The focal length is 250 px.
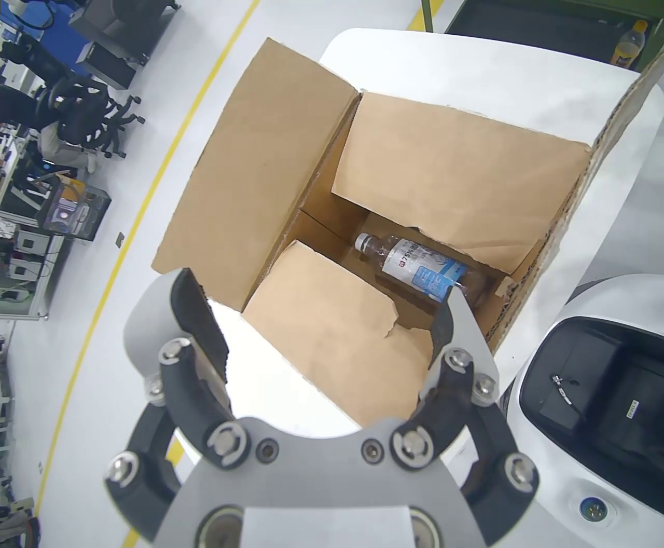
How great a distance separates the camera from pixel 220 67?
185.5cm

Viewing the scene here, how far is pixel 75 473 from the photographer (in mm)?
1904

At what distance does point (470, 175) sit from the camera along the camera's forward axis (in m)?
0.227

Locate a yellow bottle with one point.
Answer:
[630, 38]

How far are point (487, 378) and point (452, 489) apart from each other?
0.040 meters

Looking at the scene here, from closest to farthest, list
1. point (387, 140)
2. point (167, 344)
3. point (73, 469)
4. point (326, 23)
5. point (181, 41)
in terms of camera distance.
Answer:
1. point (167, 344)
2. point (387, 140)
3. point (326, 23)
4. point (73, 469)
5. point (181, 41)

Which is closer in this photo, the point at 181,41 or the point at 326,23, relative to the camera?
the point at 326,23

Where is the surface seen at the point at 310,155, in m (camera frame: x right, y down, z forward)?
(-0.014, -0.140, 0.285)

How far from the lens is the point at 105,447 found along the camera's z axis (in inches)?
68.67

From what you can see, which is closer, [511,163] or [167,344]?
[167,344]

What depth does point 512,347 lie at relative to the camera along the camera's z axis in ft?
1.025

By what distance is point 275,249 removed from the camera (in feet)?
0.990

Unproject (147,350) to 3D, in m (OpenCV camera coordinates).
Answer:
(-0.059, 0.024, 0.080)

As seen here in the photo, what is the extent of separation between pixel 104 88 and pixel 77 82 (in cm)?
22.7

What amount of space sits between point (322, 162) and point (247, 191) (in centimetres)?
9.6

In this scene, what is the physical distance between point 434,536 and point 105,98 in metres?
3.472

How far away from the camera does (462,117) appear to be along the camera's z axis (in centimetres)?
22.7

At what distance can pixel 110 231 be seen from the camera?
2.193 meters
